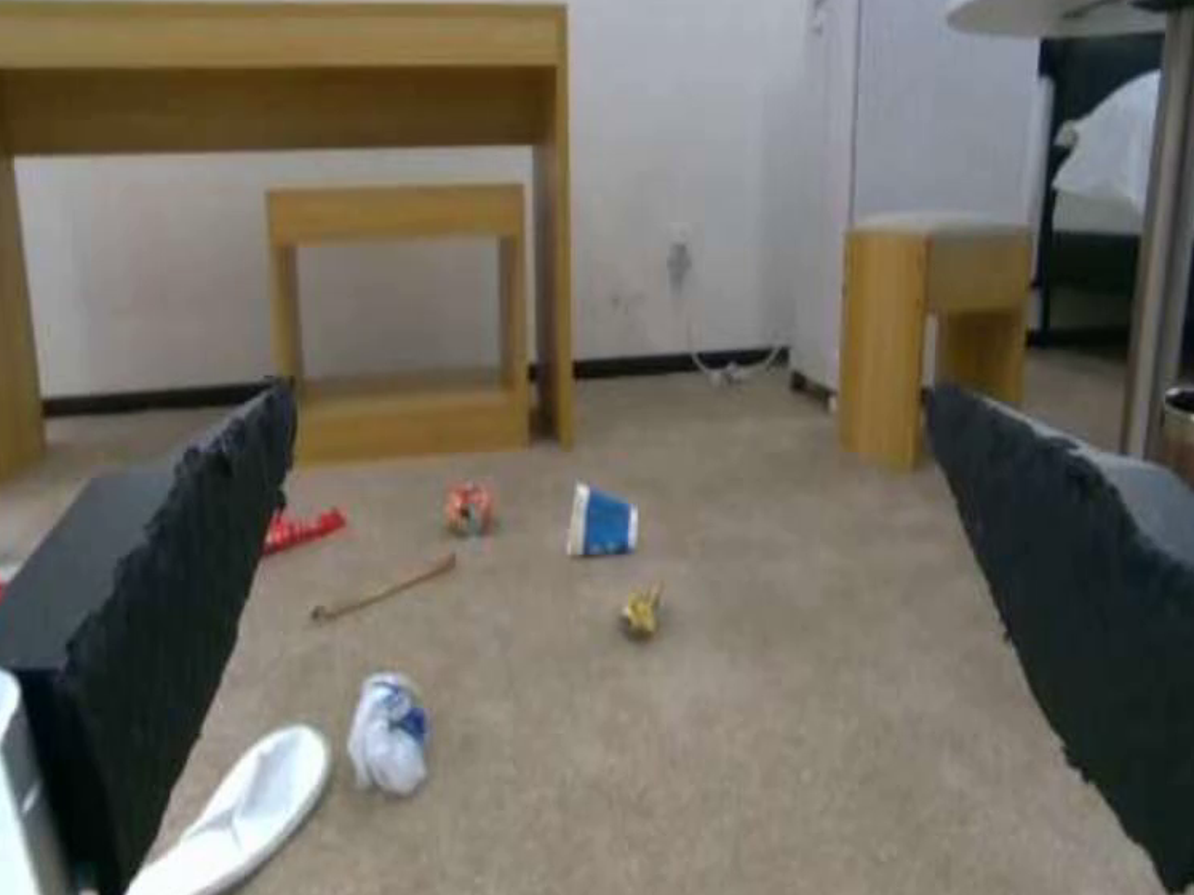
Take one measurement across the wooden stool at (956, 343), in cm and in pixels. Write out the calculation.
Actual span ~ 40.6 cm
Opposite edges: (843, 338), (1023, 347)
Span in pixels = sqrt((1023 - 843)**2 + (347 - 338)**2) = 180 px
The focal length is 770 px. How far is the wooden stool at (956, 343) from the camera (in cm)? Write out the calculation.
Depth = focal length * actual span / span in pixels = 770 * 40.6 / 180 = 173.7 cm
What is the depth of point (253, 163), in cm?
225.4
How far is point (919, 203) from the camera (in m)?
2.002
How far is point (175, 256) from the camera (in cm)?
224.0
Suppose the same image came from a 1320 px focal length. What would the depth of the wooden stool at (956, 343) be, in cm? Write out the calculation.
Depth = focal length * actual span / span in pixels = 1320 * 40.6 / 180 = 297.7 cm
